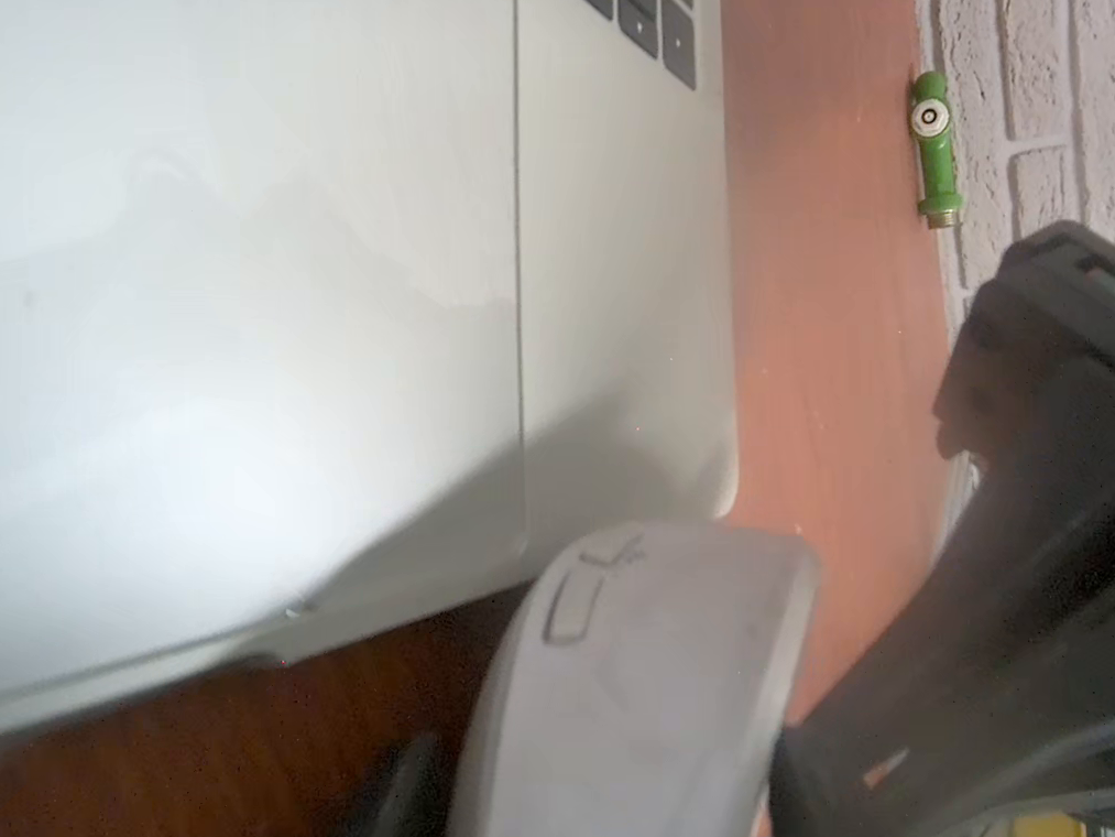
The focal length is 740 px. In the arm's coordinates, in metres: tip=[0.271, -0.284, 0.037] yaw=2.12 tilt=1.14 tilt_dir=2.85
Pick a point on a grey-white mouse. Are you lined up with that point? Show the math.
Grey-white mouse: at (635, 742)
Going straight down, the gripper lands at: (468, 725)
Gap right in the picture ~ -0.013 m (measured in the arm's xy plane; from this camera angle, the point appears right of the landing spot)
Gap up in the picture ~ 0.007 m (measured in the arm's xy plane; from this camera angle, the point appears below the landing spot)
Picture right, in the arm's axes = (cos(yaw), sin(yaw)) = (cos(2.12), sin(2.12)) = (-0.522, 0.853)
Picture up, in the arm's axes = (-sin(yaw), cos(yaw)) = (-0.853, -0.522)
Move = gap right * picture right + gap up * picture up = -0.013 * (-0.522, 0.853) + 0.007 * (-0.853, -0.522) = (0.001, -0.015) m
Goal = tip + move = (0.271, -0.284) + (0.001, -0.015) = (0.272, -0.299) m
Distance to move = sqrt(0.001**2 + (-0.015)**2) = 0.015 m
Lined up (within 0.02 m)? 0.015 < 0.02, so yes
